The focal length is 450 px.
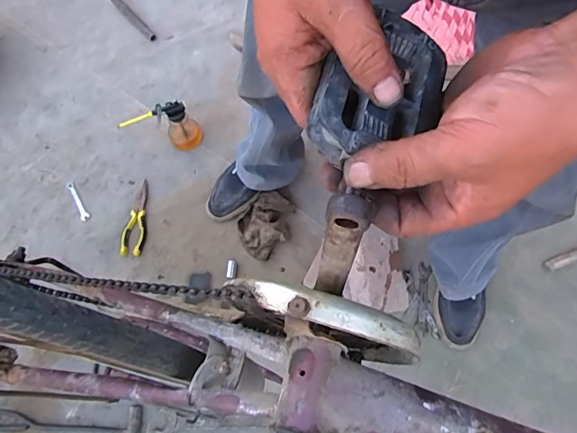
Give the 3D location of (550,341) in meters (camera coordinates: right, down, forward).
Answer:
(0.548, 0.262, 0.926)

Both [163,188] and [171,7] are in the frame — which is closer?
[163,188]

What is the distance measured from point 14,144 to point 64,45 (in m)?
0.332

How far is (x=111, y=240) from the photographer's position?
3.425 ft

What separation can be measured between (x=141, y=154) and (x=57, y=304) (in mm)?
856

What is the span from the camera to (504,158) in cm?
19.7

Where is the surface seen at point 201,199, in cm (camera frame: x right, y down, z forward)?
(-21.1, -4.1, 108.6)

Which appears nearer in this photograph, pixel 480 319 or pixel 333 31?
pixel 333 31

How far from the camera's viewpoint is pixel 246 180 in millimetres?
1015

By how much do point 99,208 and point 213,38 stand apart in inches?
22.22

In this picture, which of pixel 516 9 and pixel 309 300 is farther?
pixel 516 9

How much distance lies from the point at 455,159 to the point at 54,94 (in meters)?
1.296

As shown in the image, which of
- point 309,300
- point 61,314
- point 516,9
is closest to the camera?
point 309,300

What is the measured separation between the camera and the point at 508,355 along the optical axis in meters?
0.926

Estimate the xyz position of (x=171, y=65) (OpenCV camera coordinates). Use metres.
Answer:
(-0.321, -0.416, 1.232)

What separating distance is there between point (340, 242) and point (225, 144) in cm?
92.5

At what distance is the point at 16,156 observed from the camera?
1160 mm

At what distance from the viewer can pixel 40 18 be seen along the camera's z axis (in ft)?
4.329

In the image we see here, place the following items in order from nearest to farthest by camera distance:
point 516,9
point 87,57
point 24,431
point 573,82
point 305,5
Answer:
point 573,82, point 305,5, point 516,9, point 24,431, point 87,57

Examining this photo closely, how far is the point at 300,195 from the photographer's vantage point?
1069 millimetres

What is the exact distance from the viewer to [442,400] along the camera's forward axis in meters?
0.364

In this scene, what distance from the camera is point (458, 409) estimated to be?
1.196ft

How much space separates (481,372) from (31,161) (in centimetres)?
116.6
